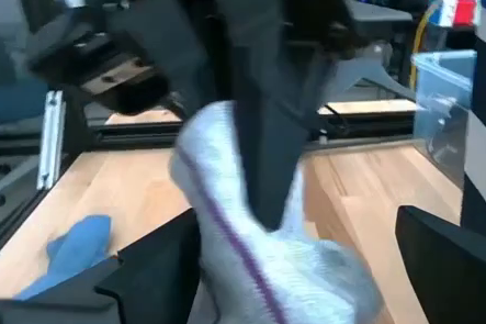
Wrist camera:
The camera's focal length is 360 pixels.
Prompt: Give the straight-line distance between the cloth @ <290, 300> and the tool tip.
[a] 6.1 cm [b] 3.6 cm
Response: [b]

